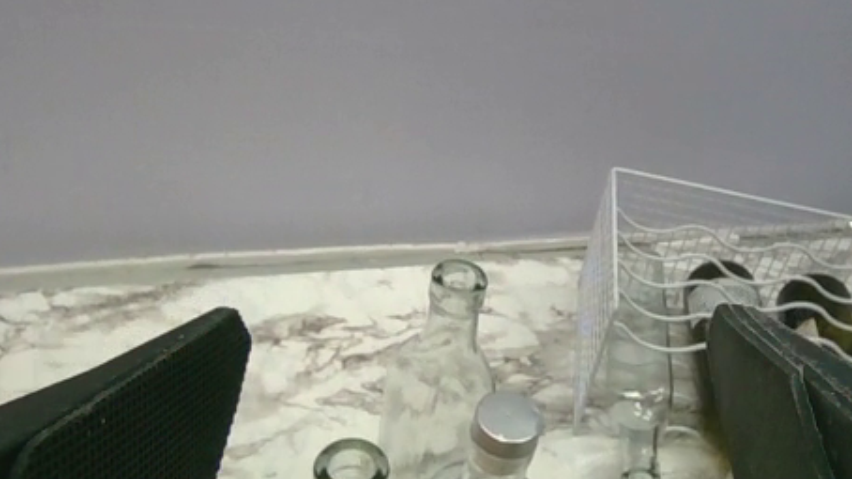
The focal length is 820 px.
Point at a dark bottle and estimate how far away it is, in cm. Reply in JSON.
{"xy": [721, 280], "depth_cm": 77.4}
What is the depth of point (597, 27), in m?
0.78
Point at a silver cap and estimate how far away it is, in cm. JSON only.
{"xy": [505, 427], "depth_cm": 38.2}
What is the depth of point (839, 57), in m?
0.90
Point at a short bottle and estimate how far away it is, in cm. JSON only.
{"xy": [440, 374], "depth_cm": 44.5}
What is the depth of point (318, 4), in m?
0.68
